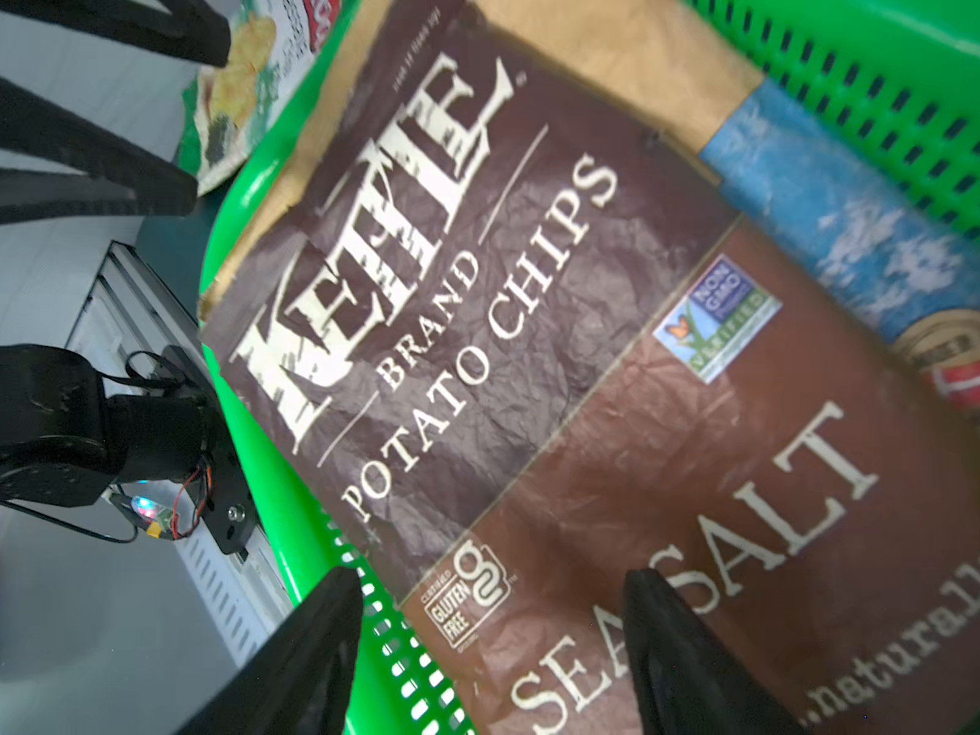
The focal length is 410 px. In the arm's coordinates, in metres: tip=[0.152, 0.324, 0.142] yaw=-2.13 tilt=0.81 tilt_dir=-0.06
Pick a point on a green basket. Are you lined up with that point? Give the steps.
Green basket: at (930, 80)
Where the gripper would land if it went straight down: (536, 561)
Gap right in the image ≈ 0.111 m
Gap up in the image ≈ 0.121 m
Image right, in the arm's axes = (cos(yaw), sin(yaw)) = (cos(-2.13), sin(-2.13)) = (-0.531, -0.848)
Image up, in the arm's axes = (-sin(yaw), cos(yaw)) = (0.848, -0.531)
Move = gap right × image right + gap up × image up = 0.111 × (-0.531, -0.848) + 0.121 × (0.848, -0.531) = (0.044, -0.158) m
Target = tip + move = (0.152, 0.324) + (0.044, -0.158) = (0.196, 0.166) m
Length of the move = √(0.044² + (-0.158)²) = 0.164 m
Lined up (within 0.02 m)? 0.164 ≥ 0.02, so no
